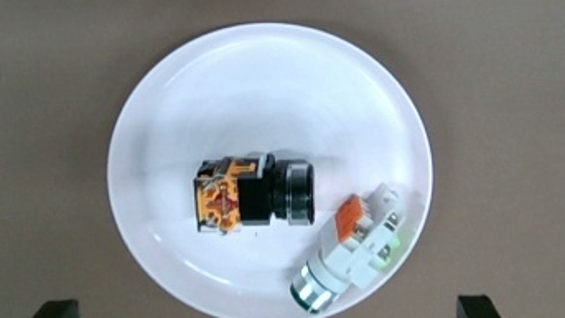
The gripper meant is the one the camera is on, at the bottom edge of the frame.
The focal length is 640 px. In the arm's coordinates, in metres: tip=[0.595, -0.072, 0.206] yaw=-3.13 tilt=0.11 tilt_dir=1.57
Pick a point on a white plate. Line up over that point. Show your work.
White plate: at (249, 89)
Spot straight below the gripper: (287, 98)
Offset right in the image: about -0.022 m
Offset up in the image: about 0.005 m
Image right, in the arm's axes = (cos(yaw), sin(yaw)) = (cos(-3.13), sin(-3.13)) = (-1.000, -0.012)
Image up, in the arm's axes = (-sin(yaw), cos(yaw)) = (0.012, -1.000)
Move = offset right * image right + offset up * image up = -0.022 * (-1.000, -0.012) + 0.005 * (0.012, -1.000) = (0.022, -0.005) m
Goal = tip + move = (0.595, -0.072) + (0.022, -0.005) = (0.617, -0.077) m
Distance to move = sqrt(0.022^2 + (-0.005)^2) = 0.023 m
Lined up before moving (within 0.02 m)? 0.023 >= 0.02, so no
